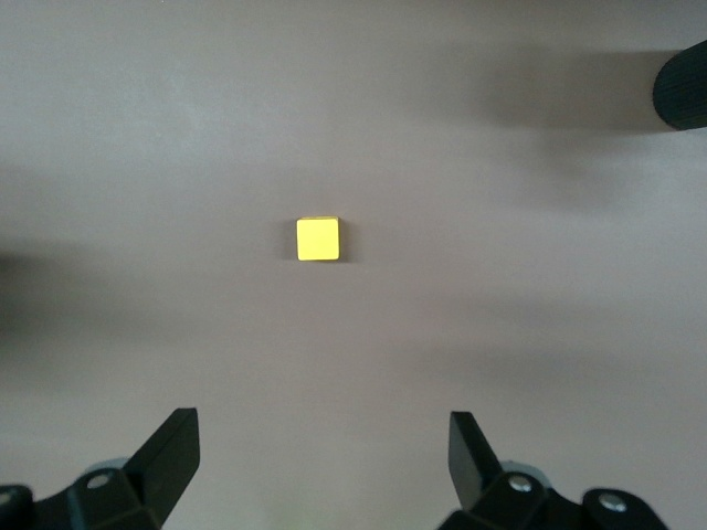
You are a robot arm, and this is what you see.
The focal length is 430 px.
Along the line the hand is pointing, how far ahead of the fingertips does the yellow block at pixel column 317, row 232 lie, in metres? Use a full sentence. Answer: The forward offset of the yellow block at pixel column 317, row 232 from the gripper's fingertips along the gripper's axis is 0.363 m.
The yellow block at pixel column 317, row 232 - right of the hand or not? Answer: no
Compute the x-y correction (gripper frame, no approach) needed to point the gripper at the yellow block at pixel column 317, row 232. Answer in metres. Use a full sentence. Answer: To line the gripper up with the yellow block at pixel column 317, row 232 in its own frame, it should move 0.032 m to the left and 0.060 m up.
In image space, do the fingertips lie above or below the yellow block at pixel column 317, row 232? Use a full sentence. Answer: In the picture, the fingertips are below the yellow block at pixel column 317, row 232.
